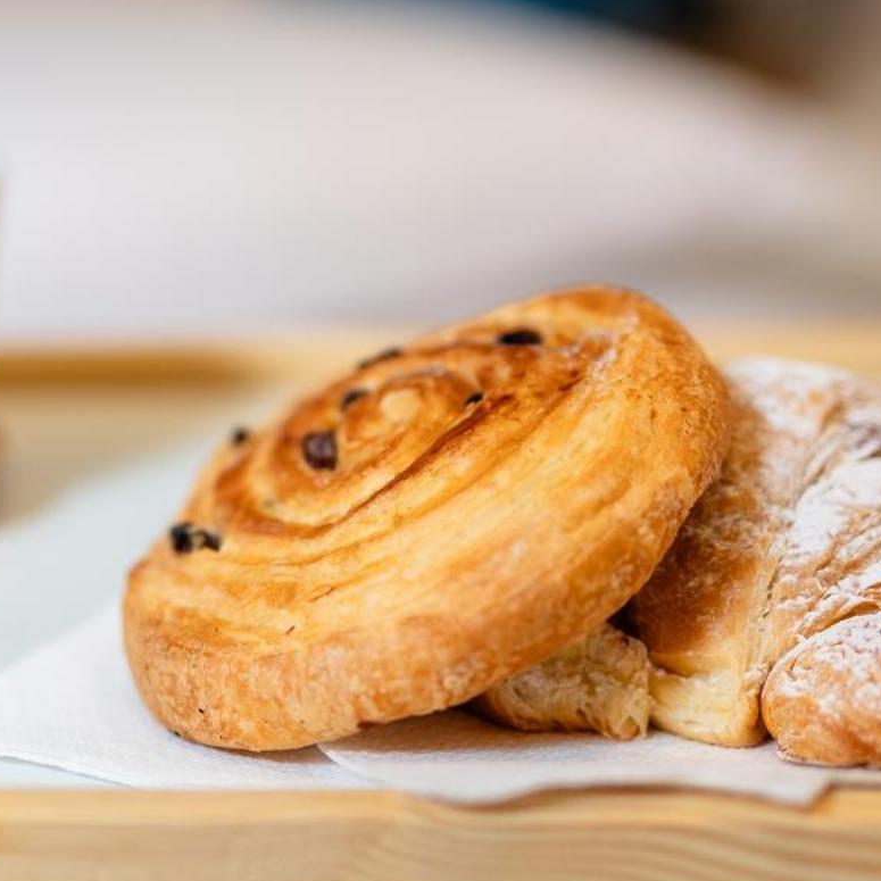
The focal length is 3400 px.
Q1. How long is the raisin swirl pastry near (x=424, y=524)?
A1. 117 mm

